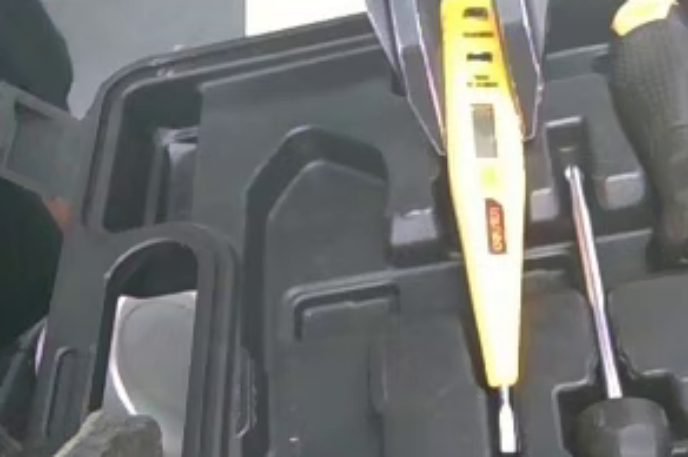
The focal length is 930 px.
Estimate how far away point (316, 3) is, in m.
0.308
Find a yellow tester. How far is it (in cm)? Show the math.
Pixel: (484, 135)
Endpoints: (458, 225), (524, 221)
Size in pixels = sqrt((524 - 458)^2 + (225 - 221)^2) = 66 px
True size ≈ 1.6 cm
Distance from the camera = focal length * true size / size in pixels = 930 * 1.6 / 66 = 22.5 cm
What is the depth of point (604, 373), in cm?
19.8
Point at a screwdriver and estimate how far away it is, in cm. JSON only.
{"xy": [663, 81], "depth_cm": 22.7}
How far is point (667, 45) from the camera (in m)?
0.231
